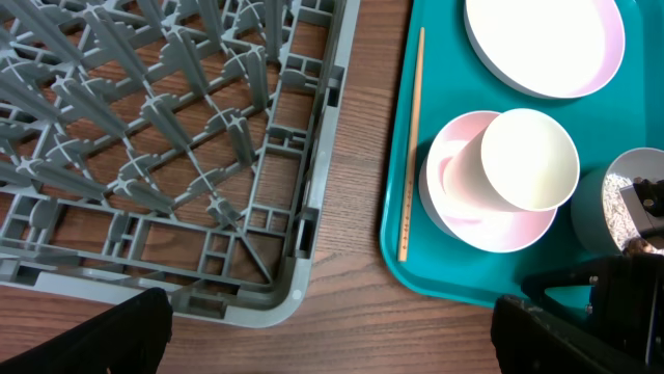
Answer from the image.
1. Please find the distance between the pink bowl at 499,232 and the gripper's fingertips. (in inches) No need to be exact.
9
2. Identify whether the thin wooden stick at 409,186 is left or right of the gripper in the image.
right
3. How far forward along the tool axis does the thin wooden stick at 409,186 sit relative to the gripper's fingertips (inches)? No need to be exact.
8
4. Is the white cup at 513,171 less than 20 inches from the gripper's fingertips? (yes/no)
yes
